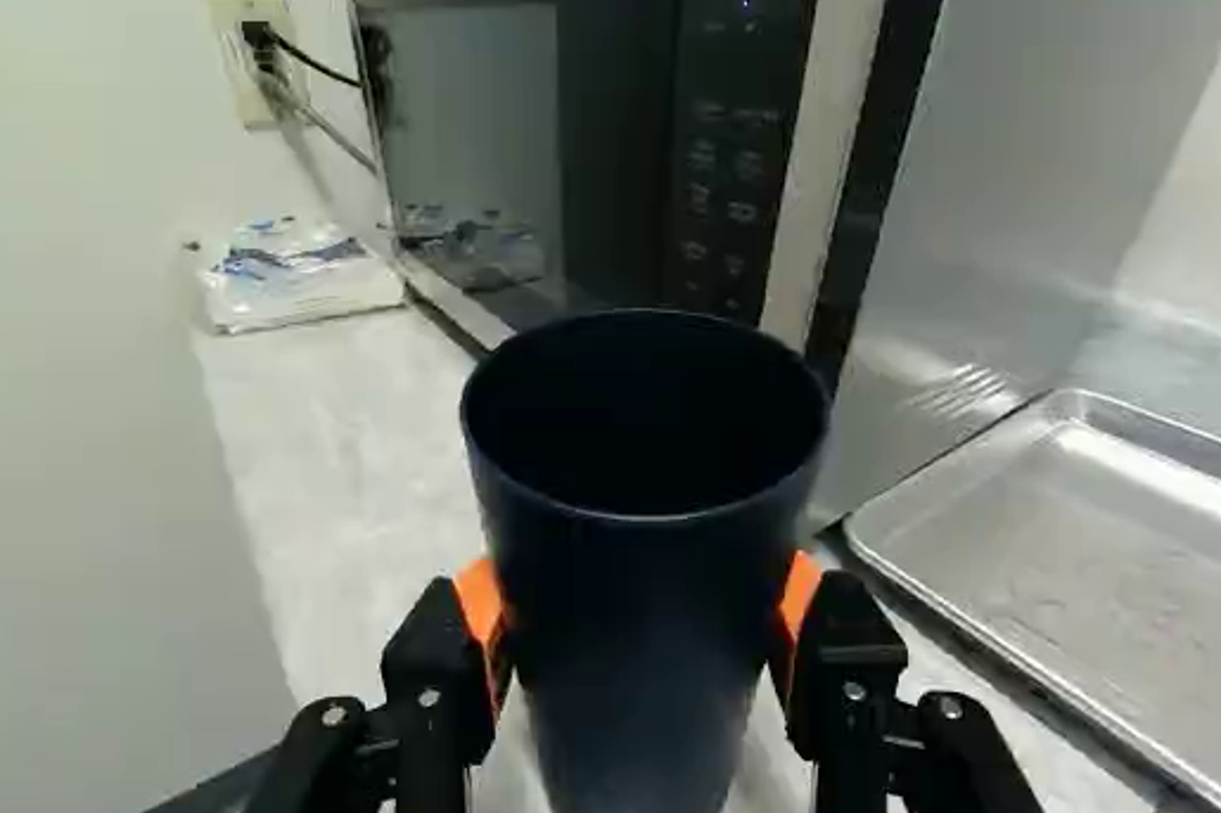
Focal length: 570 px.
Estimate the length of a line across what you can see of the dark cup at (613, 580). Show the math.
True size ≈ 6.2 cm
Edges: (489, 549), (772, 621)
Apparent size = √((772 - 489)² + (621 - 549)²) = 292 px
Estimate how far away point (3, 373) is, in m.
0.555
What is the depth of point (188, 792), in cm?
95.0
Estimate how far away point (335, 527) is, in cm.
33.2
